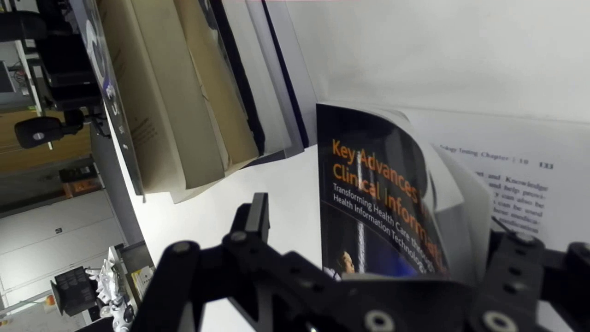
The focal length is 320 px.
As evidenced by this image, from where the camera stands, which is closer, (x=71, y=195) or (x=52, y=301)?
(x=52, y=301)

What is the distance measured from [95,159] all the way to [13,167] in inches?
52.40

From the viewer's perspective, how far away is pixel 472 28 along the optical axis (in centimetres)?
14.6

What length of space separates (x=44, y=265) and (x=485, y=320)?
24.645ft

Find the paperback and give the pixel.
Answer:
(359, 161)

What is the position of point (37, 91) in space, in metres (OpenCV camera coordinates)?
(-3.503, -1.018, 4.369)

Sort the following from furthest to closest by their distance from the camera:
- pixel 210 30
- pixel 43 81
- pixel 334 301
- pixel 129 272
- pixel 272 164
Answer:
pixel 43 81 > pixel 129 272 > pixel 272 164 > pixel 210 30 > pixel 334 301

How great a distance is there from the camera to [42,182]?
19.882 feet

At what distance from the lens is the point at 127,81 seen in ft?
0.755

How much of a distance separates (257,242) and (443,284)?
0.059m

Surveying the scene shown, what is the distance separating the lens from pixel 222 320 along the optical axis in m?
0.524

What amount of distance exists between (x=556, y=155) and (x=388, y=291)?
10.7 cm

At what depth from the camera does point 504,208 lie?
0.507 feet

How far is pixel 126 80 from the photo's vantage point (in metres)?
0.229

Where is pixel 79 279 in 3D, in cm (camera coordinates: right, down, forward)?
(-149.0, 80.2, 222.6)

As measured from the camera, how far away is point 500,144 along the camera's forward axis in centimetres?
15.0

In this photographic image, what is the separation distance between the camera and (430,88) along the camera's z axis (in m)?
0.168

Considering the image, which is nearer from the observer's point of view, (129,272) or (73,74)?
(129,272)
